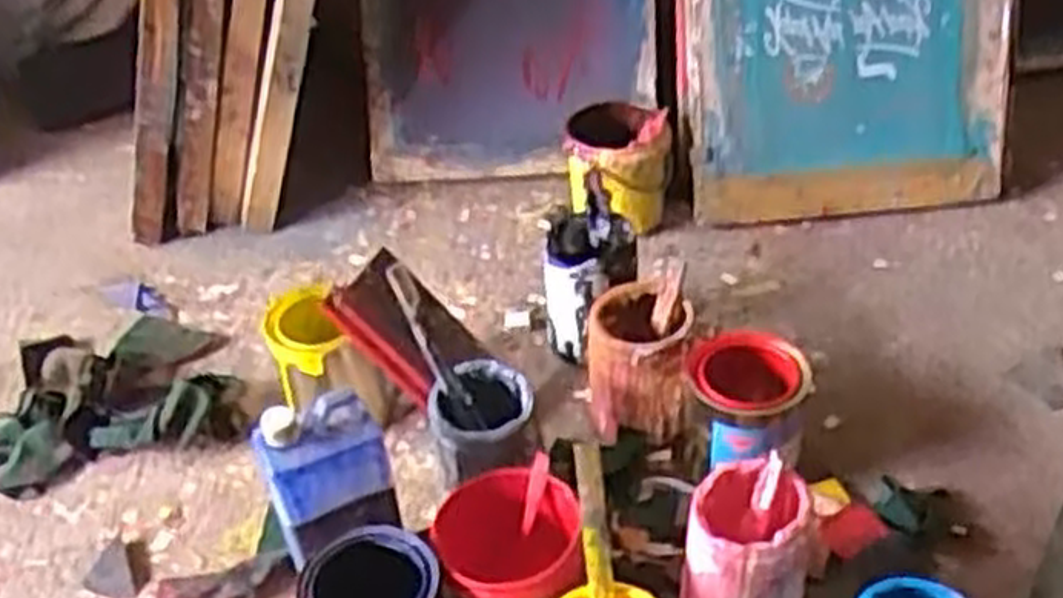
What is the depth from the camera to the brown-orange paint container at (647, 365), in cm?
117.1
